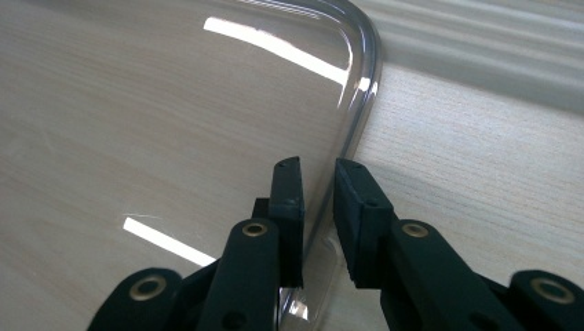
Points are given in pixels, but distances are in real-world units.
Straight-line distance, the spot at (324, 211) to the spot at (267, 126): 4.9 cm.
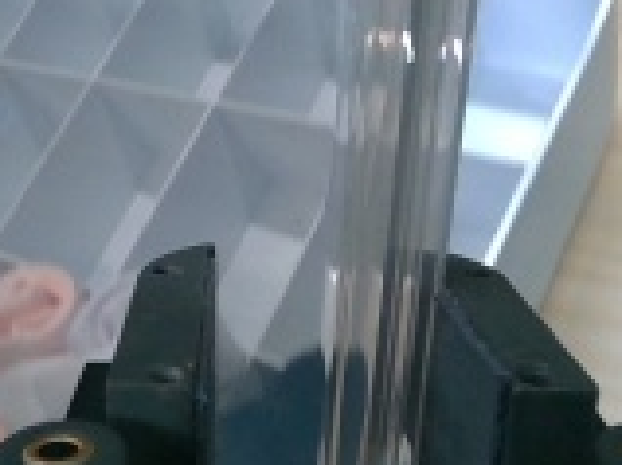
Straight-line distance, the spot at (584, 181) to the spot at (471, 302): 20.5 cm.
